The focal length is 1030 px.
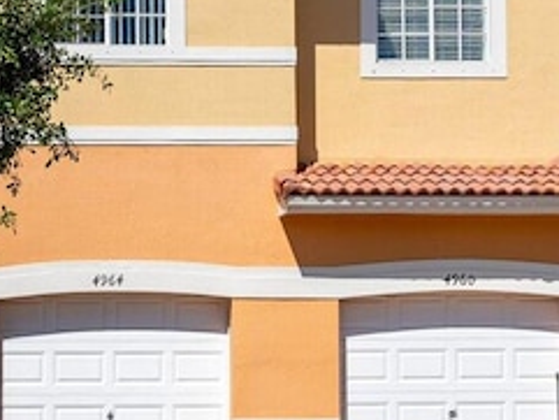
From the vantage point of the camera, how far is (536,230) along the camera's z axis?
12.6 meters

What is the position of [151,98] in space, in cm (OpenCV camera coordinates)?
(-148, -129, 1194)

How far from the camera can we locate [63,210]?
11.7 meters

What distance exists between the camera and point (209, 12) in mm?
12176

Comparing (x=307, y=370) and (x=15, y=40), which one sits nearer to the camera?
(x=15, y=40)

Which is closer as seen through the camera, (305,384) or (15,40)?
(15,40)

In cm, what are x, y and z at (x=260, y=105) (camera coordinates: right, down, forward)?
(-23, -121, 1217)

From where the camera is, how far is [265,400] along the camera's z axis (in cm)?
1179

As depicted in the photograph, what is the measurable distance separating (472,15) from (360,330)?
4250mm

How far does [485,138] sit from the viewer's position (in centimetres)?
1327

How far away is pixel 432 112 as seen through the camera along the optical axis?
13228 millimetres

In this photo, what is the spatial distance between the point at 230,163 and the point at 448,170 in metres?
2.61

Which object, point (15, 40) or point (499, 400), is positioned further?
point (499, 400)

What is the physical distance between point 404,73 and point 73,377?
551 cm

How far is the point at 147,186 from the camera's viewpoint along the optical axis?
466 inches

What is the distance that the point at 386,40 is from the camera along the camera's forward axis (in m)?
13.3

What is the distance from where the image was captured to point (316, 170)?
12.3 meters

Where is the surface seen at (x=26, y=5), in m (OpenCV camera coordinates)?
(-1.91, -1.55, 7.69)

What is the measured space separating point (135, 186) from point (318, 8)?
3.30m

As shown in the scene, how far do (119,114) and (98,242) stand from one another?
150 centimetres

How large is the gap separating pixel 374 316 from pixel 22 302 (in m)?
4.15
